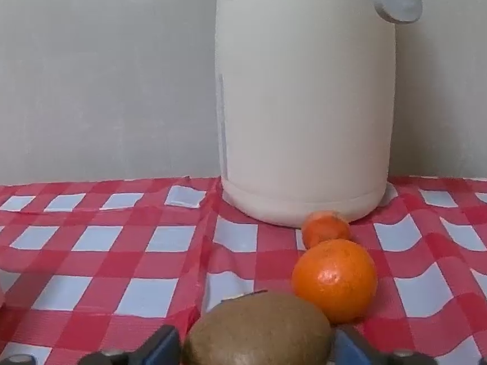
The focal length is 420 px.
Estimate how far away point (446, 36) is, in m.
0.340
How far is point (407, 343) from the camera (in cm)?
19.2
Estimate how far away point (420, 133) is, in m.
0.390
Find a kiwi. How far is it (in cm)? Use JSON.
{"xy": [257, 352], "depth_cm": 14.6}
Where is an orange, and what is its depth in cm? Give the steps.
Location: (332, 276)
Edges: (305, 252), (370, 303)
Size in the image = √((370 − 305)² + (303 − 252)²) = 83 px
Actual size ≈ 4.0 cm
Depth = focal length × actual size ÷ size in the image = 420 × 4.0 ÷ 83 = 20.2 cm
